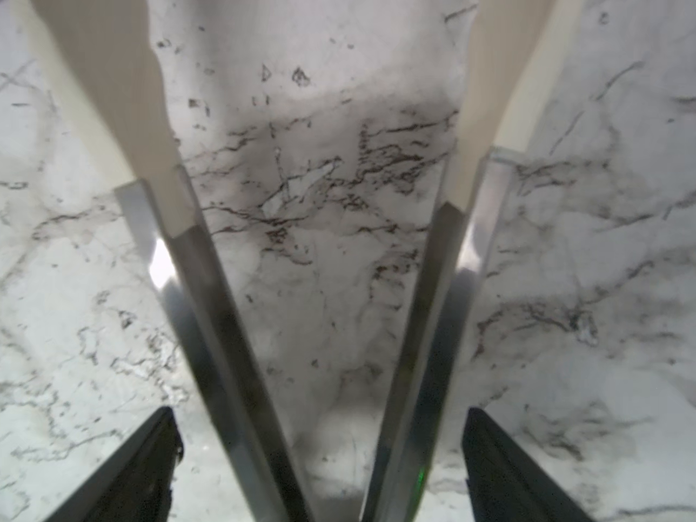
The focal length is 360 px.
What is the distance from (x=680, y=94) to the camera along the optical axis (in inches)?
3.62

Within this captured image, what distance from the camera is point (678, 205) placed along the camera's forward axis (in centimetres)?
9.9

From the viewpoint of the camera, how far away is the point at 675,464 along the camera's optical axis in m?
0.12

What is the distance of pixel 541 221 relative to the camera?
100mm

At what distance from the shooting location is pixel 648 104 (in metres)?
0.09

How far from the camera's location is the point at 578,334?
0.11 m

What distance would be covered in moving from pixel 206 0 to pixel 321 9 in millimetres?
30

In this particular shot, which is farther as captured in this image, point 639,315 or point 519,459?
point 639,315

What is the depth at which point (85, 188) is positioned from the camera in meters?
0.10

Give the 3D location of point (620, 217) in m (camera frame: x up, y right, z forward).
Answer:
(0.011, 0.070, 0.099)

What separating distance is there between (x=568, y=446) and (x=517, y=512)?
1.99 inches

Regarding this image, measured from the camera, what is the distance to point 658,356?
4.30 inches

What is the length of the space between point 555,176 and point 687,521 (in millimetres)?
105

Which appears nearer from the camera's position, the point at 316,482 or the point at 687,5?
the point at 687,5

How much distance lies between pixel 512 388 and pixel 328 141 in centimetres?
8.4

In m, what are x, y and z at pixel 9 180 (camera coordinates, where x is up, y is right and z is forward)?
(0.022, -0.097, 0.095)

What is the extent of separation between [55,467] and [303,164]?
123mm

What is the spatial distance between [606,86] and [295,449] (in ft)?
0.42

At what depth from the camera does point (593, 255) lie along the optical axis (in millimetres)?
102

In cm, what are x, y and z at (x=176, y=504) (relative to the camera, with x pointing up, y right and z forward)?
(-7.3, -5.6, 12.2)

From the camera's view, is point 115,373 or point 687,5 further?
point 115,373
